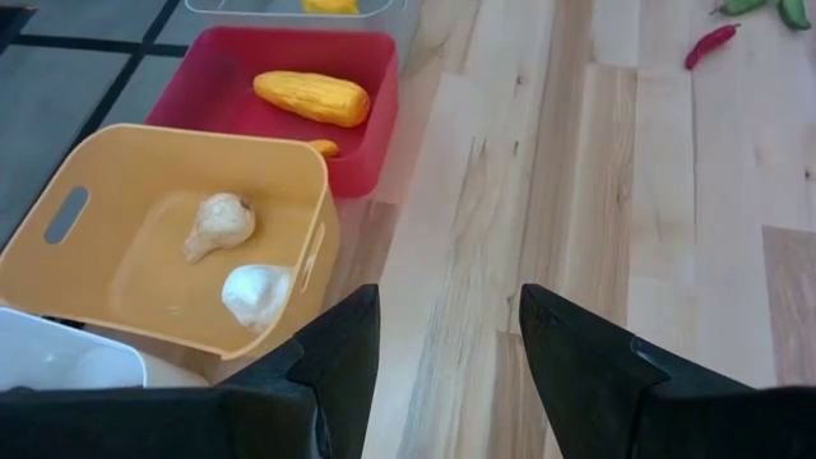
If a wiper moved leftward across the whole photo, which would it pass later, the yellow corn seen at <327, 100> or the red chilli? the yellow corn
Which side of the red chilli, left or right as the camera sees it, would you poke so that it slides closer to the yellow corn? right
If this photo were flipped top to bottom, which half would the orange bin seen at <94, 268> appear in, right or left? left
